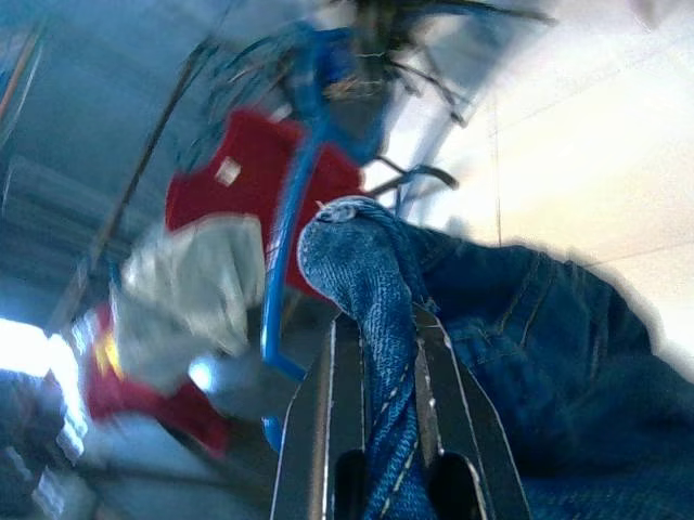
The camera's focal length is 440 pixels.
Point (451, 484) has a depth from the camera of 6.5 cm.
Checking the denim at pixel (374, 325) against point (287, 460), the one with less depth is point (287, 460).
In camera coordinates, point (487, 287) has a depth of 14.1 cm.
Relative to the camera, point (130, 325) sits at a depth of 82.5 cm.
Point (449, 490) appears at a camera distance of 6.5 cm.
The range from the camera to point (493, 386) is 10.6 cm.
